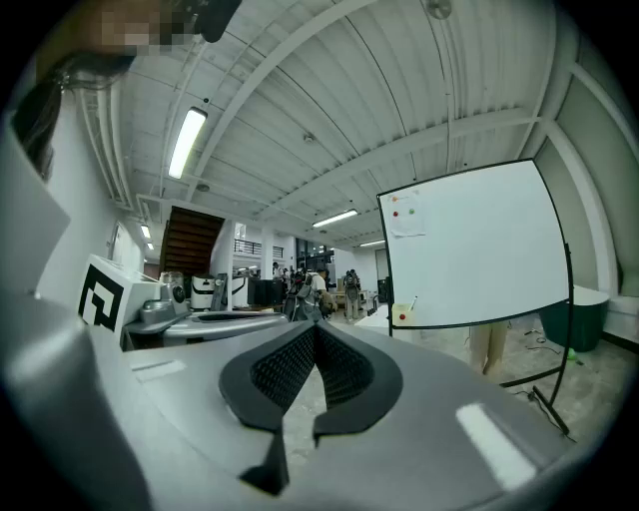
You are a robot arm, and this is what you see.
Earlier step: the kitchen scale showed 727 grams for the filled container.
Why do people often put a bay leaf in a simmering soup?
They add it to give the soup a gentle herbal flavor.

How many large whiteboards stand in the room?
There is one large whiteboard.

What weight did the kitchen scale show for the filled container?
The kitchen scale showed 727 grams.

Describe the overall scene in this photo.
A fisheye view shows a large indoor space with a white beamed ceiling and strip lights. A whiteboard on a black frame stands on the right, a white box with a black square marker is on the left, and people and equipment are visible in the background. The dark jaws of a gripper are in the foreground.

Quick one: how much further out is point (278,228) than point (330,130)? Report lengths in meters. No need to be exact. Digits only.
2.2

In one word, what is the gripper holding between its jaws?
Nothing

